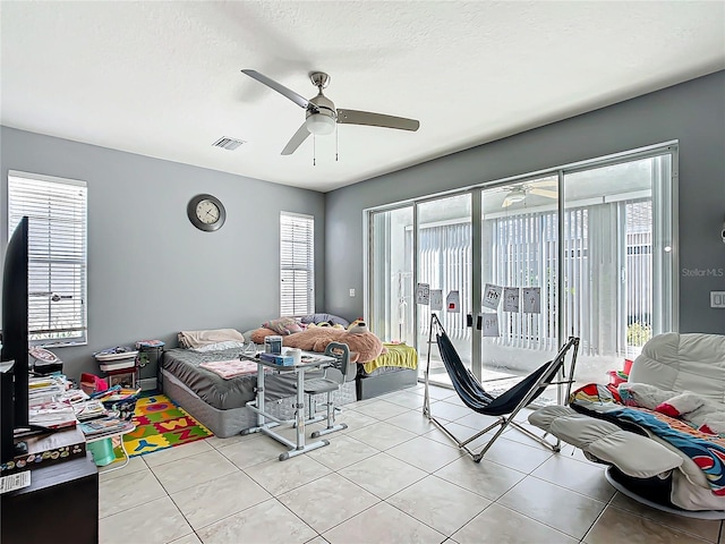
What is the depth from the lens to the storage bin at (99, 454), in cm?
272.1
